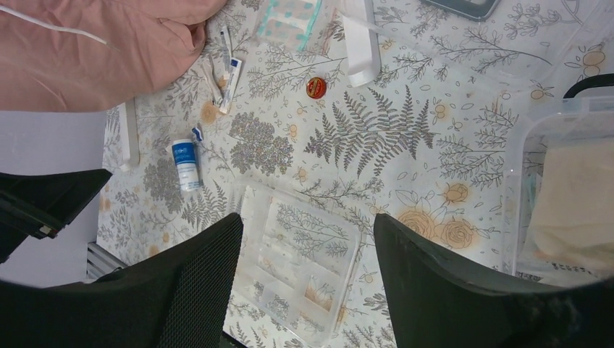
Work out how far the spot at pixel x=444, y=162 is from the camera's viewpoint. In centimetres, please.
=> 30.6 centimetres
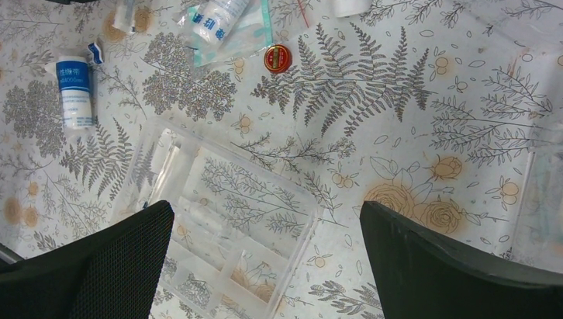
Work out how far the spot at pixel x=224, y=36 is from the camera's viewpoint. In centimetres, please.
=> 32.0 centimetres
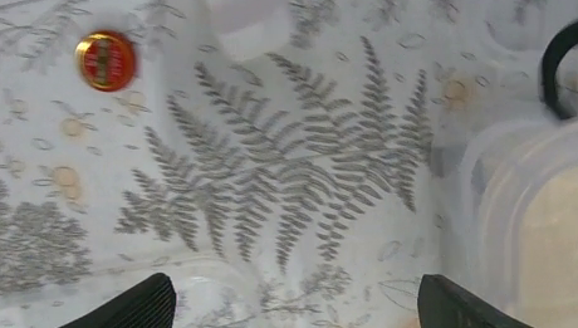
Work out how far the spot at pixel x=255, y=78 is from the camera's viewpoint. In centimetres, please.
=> 24.1 centimetres
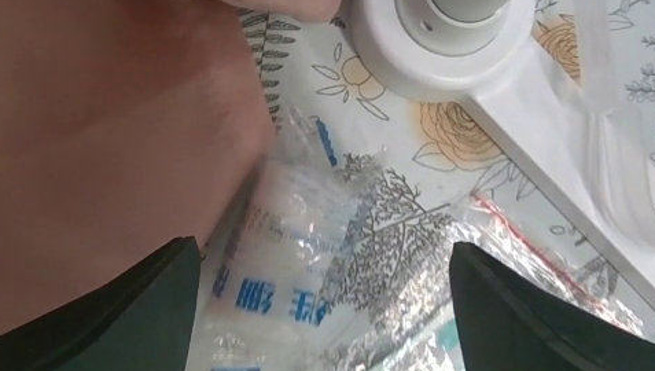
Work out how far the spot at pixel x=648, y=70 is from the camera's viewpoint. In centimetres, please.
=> 21.8 centimetres
